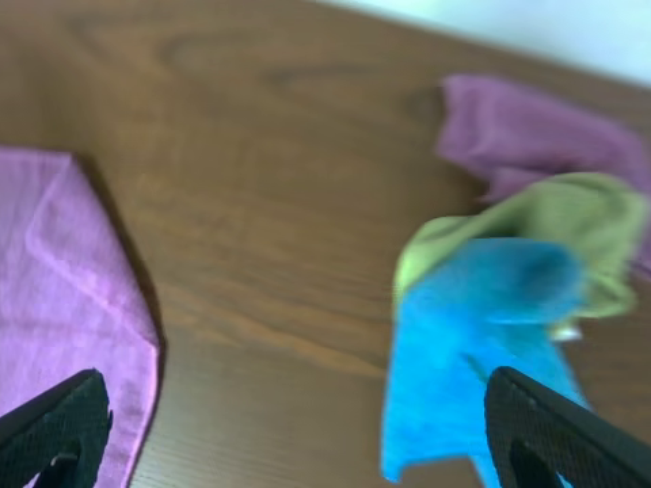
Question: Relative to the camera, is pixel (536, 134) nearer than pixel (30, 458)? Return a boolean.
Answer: false

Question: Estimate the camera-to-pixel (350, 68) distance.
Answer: It's 428 mm away.

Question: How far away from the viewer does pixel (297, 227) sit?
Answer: Estimated at 387 mm.

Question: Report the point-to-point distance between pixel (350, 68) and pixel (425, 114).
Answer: I'd say 85 mm.

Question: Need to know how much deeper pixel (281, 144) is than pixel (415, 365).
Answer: Something like 58 mm.

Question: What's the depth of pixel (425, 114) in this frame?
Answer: Close to 426 mm.

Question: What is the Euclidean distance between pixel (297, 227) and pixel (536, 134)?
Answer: My estimate is 219 mm.

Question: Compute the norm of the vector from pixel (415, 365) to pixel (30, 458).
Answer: About 307 mm, straight-line.

